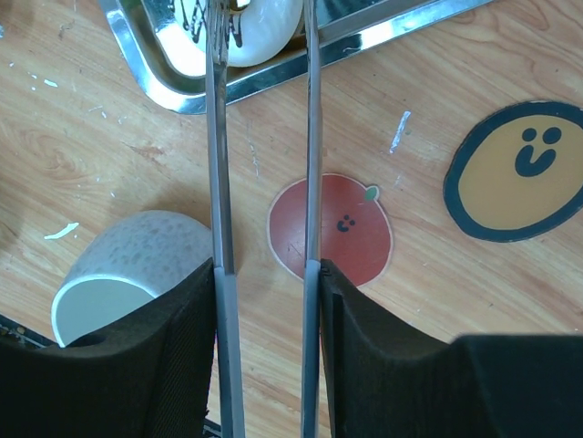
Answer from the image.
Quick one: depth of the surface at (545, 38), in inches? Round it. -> 8 inches
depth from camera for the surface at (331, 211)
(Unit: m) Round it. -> 0.26 metres
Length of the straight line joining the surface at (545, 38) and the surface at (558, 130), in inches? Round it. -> 2 inches
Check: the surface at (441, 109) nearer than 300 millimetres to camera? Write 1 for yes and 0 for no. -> 1
